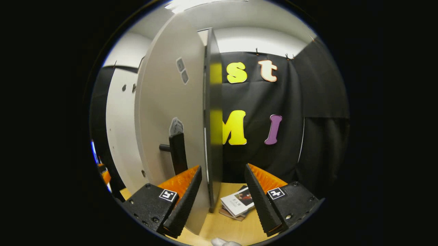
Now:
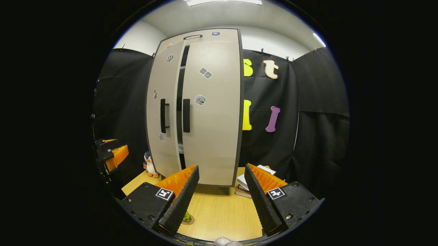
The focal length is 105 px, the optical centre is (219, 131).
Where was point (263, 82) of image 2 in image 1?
[259, 87]
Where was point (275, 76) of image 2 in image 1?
[274, 78]
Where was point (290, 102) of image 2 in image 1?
[293, 107]
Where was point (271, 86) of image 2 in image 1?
[269, 91]
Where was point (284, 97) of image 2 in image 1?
[287, 102]
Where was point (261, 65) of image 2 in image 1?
[257, 67]
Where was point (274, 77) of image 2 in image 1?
[272, 79]
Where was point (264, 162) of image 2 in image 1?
hidden
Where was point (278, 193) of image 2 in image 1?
on the gripper
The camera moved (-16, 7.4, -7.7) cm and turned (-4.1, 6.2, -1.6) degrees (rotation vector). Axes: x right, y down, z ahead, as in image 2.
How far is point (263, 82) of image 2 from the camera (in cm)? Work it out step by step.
In image 1: (259, 87)
Lens distortion: too large to triangulate
Depth by eye ≈ 85.9 cm
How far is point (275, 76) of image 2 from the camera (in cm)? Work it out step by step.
In image 1: (274, 78)
Lens distortion: too large to triangulate
Depth by eye ≈ 83.0 cm
